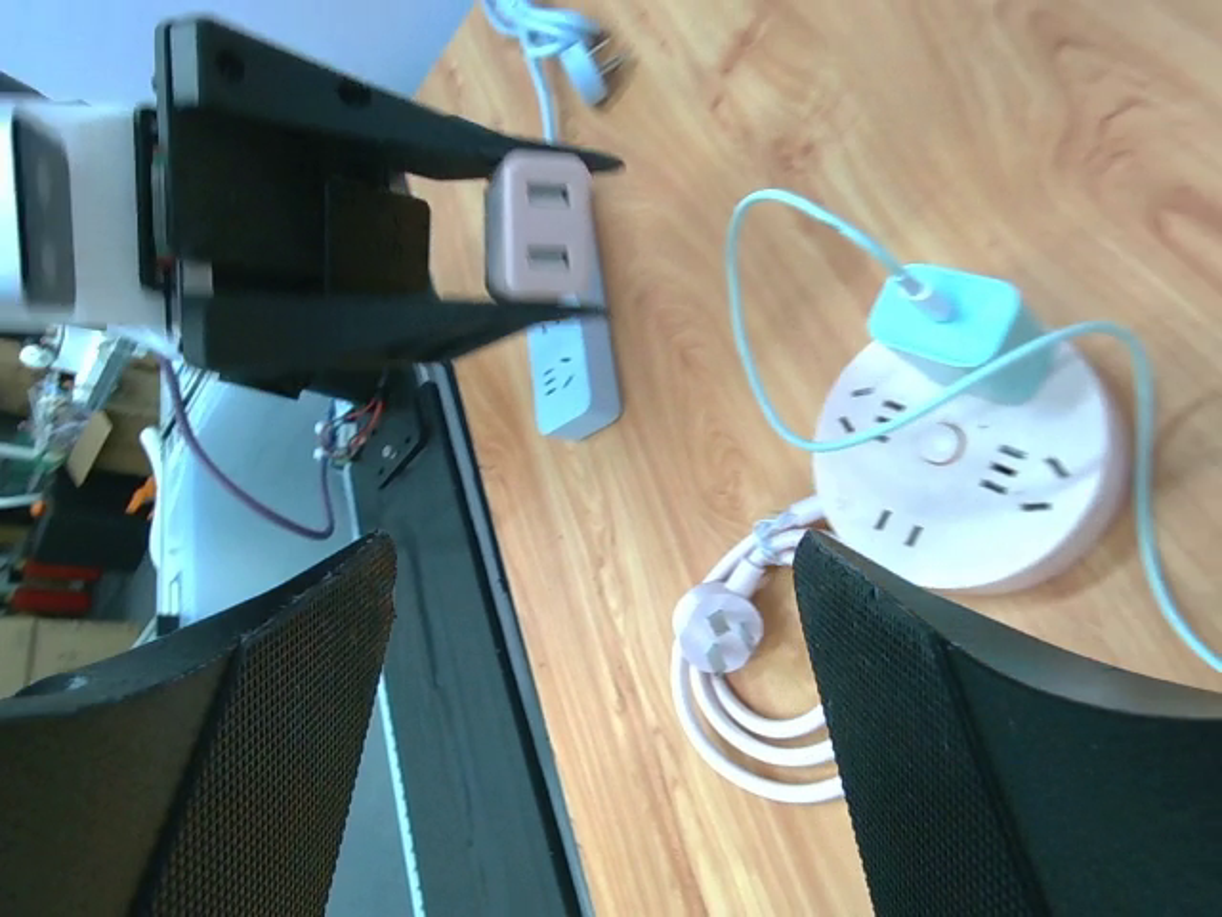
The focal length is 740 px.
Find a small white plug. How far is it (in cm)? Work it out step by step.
Location: (718, 625)
Endpoints: (676, 606), (753, 652)
Size in pixels = √((753 - 676)² + (652 - 606)²) = 90 px
Actual size ≈ 3.7 cm
Distance = focal length · actual size / size in pixels = 740 · 3.7 / 90 = 30.4 cm
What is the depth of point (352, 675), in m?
0.122
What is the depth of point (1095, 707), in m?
0.064
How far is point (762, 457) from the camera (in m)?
0.341
